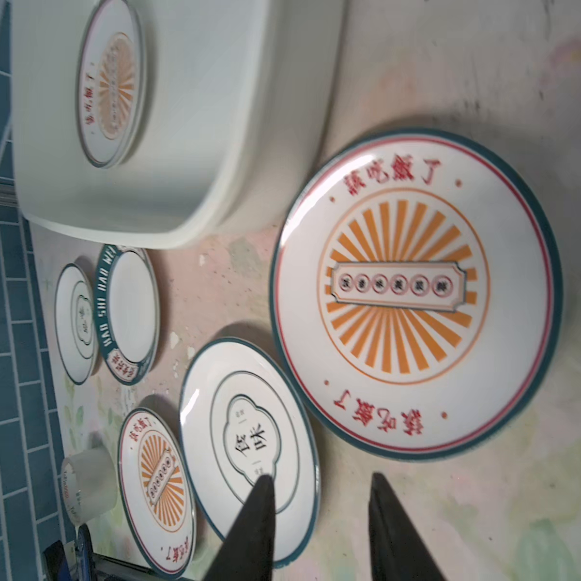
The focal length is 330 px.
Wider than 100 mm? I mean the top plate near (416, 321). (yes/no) yes
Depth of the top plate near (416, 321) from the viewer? 201 mm
